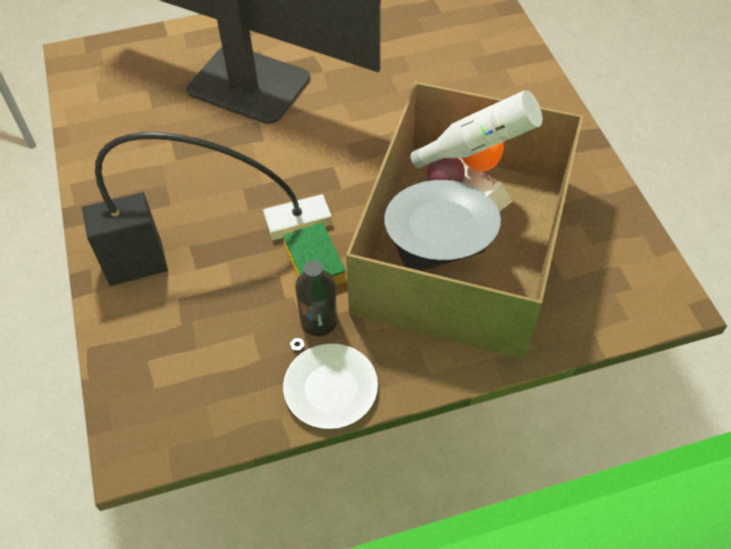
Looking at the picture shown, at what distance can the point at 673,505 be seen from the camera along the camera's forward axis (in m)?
0.76

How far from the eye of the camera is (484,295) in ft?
4.00

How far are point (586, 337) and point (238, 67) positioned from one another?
85.1 cm

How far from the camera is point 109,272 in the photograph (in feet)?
4.55

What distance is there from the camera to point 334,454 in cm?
210.8

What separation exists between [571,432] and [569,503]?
60.75 inches

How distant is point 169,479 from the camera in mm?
1221

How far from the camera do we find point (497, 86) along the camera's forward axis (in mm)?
1696

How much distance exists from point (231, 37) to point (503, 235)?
0.64 m

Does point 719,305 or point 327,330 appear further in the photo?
point 719,305

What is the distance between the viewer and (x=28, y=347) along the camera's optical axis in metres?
2.30

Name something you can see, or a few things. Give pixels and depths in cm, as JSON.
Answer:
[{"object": "ball", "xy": [446, 169], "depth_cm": 139.2}, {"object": "monitor", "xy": [287, 23], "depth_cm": 151.3}]

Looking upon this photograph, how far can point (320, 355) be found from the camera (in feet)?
4.35

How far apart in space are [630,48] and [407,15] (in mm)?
1470

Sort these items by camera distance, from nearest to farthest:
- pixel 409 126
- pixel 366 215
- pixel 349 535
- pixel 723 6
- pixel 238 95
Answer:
pixel 366 215
pixel 409 126
pixel 238 95
pixel 349 535
pixel 723 6

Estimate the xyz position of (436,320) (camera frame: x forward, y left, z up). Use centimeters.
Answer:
(131.6, -11.4, -7.4)

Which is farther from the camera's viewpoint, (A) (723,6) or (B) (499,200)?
(A) (723,6)

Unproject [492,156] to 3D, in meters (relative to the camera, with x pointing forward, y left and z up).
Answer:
(1.388, -0.215, 0.201)
